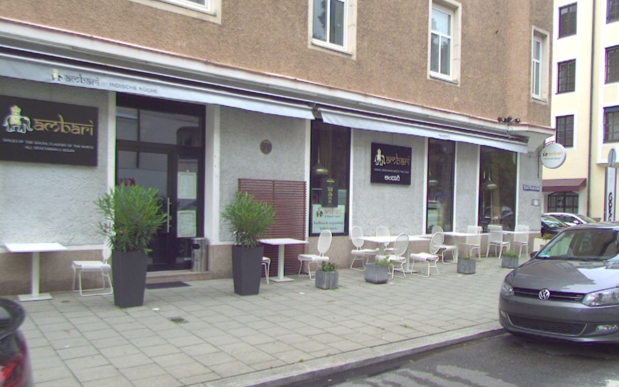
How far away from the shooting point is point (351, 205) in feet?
38.4

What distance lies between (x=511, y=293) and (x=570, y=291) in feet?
2.17

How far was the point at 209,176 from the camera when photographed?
9.80 m

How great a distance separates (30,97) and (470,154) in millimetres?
10791

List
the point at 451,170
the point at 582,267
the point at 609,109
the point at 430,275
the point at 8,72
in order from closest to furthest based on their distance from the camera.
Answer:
the point at 582,267
the point at 8,72
the point at 430,275
the point at 451,170
the point at 609,109

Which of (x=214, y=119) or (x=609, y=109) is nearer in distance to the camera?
(x=214, y=119)

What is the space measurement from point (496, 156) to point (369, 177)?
6.32 meters

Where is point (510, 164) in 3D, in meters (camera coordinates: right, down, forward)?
(6.36, -0.88, 16.16)

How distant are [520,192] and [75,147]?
12866mm

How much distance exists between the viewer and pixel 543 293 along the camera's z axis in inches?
223

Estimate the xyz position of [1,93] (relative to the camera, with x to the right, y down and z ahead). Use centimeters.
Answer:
(-445, -139, 766)

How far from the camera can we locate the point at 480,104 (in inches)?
574

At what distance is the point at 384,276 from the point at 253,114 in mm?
3957

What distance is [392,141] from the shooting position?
12.5m

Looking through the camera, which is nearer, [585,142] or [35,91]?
[35,91]

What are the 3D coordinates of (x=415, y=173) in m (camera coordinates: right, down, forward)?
(2.69, -0.47, 13.00)

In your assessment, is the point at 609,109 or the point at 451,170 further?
the point at 609,109

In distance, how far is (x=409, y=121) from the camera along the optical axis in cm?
1239

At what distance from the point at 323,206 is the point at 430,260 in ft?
11.8

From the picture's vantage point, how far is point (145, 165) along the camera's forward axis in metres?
14.2

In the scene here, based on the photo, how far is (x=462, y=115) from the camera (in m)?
13.9

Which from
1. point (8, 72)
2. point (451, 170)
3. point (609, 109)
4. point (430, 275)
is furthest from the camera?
point (609, 109)

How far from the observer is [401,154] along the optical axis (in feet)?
41.4
